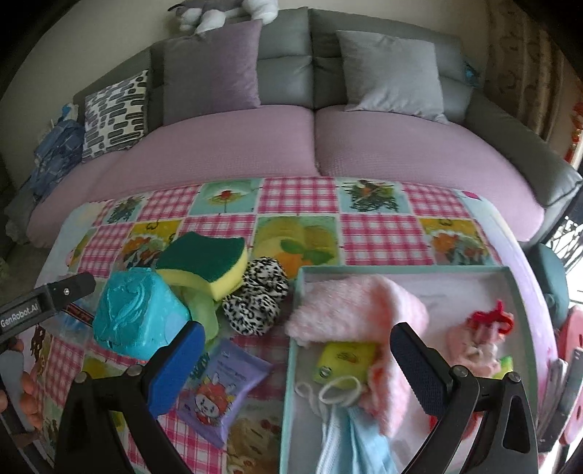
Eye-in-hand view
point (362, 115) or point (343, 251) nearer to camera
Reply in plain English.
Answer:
Point (343, 251) is closer to the camera.
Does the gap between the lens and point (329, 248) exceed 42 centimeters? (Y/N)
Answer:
N
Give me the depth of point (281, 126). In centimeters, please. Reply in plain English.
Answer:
55.8 centimeters, roughly.
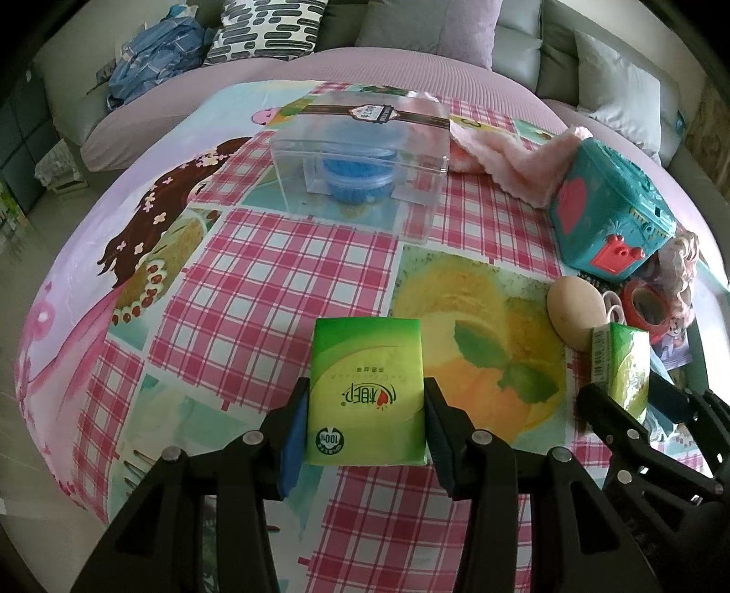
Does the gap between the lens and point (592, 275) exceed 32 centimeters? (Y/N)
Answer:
N
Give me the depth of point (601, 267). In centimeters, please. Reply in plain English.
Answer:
15.0 centimeters, roughly.
